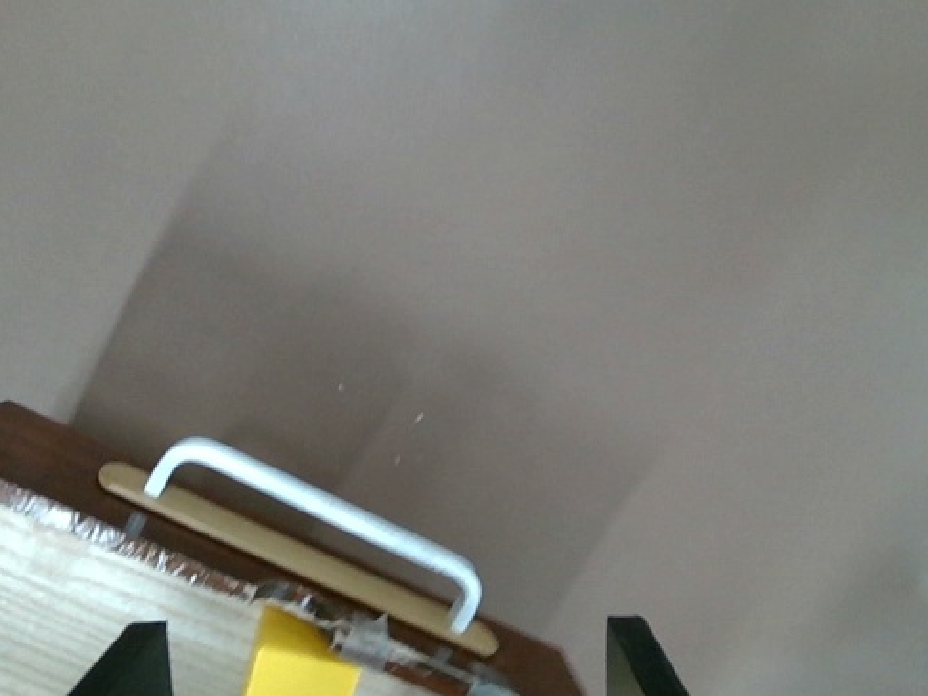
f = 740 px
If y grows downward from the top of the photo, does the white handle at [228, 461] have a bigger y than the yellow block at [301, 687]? no
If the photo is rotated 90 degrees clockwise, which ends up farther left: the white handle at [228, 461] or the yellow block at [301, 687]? the yellow block
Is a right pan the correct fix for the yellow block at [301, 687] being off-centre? no
